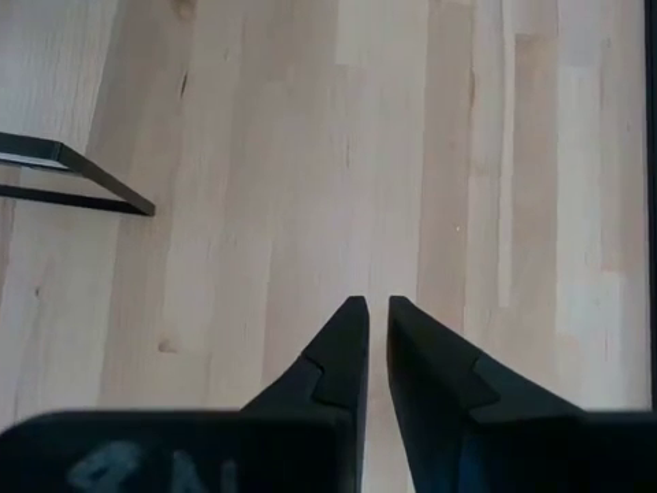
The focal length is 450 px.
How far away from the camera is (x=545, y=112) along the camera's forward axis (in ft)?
1.514

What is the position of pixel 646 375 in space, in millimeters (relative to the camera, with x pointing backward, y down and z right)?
(-440, 129, 316)

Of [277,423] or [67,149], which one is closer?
[277,423]

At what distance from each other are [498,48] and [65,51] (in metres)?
0.403

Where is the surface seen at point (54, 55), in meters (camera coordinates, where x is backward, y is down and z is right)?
(-0.272, -0.119, -0.171)

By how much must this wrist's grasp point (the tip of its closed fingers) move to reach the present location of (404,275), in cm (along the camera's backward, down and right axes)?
(-31.9, 1.0, 6.3)

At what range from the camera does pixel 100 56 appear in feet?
0.900

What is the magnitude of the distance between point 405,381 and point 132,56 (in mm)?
451

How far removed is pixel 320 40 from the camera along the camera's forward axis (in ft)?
1.465

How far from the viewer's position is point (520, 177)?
0.451 m

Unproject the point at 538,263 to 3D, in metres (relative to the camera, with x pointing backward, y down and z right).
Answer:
(-0.443, 0.017, 0.209)

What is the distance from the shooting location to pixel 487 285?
1.429 feet

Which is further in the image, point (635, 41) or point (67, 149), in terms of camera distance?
point (635, 41)

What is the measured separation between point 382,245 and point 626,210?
0.260m

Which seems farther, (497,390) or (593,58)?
(593,58)

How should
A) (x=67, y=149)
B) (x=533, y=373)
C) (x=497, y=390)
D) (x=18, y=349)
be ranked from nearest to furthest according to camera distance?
(x=497, y=390) < (x=67, y=149) < (x=18, y=349) < (x=533, y=373)

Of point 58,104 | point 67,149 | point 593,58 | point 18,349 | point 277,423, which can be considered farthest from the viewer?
point 593,58

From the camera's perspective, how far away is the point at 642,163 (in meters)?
0.465

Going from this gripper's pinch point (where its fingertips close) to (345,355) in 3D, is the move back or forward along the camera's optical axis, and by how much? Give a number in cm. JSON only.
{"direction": "back", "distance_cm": 3.6}

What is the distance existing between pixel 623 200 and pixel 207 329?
1.434 ft

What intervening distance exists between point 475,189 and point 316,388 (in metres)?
0.418

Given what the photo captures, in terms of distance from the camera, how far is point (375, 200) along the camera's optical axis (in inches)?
17.09

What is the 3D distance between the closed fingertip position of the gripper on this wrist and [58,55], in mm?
277

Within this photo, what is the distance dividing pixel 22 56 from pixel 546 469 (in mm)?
339

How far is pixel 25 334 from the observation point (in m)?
0.390

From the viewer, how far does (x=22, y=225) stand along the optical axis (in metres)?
0.400

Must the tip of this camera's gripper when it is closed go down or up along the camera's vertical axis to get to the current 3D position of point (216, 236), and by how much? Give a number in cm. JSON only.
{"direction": "up", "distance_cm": 2.8}
